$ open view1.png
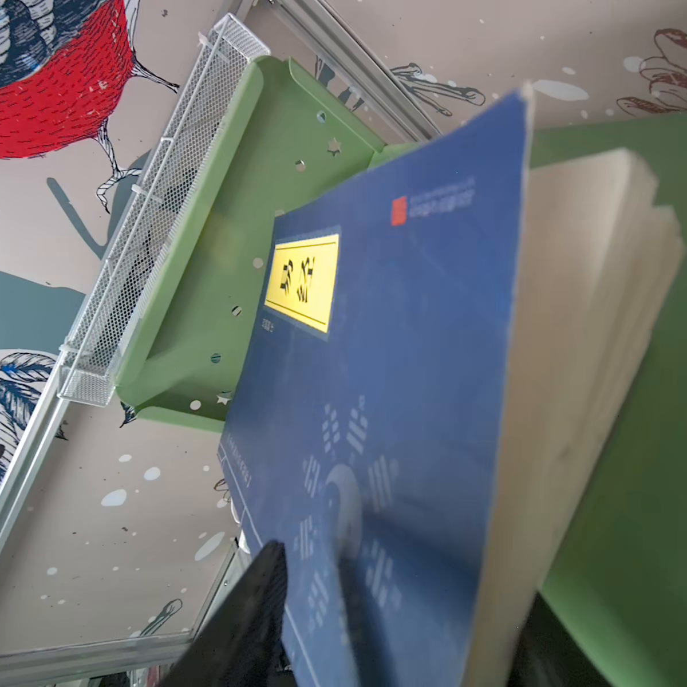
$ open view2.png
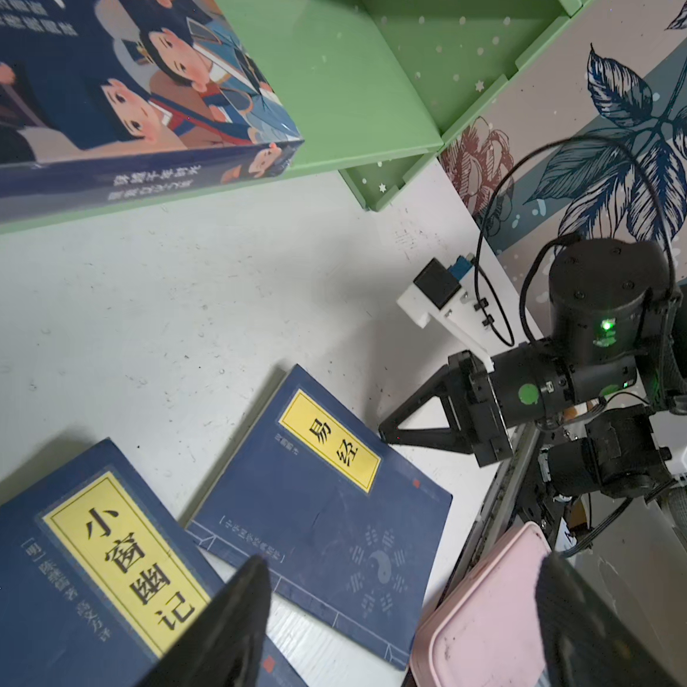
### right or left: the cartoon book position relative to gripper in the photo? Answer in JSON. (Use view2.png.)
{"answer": "left"}

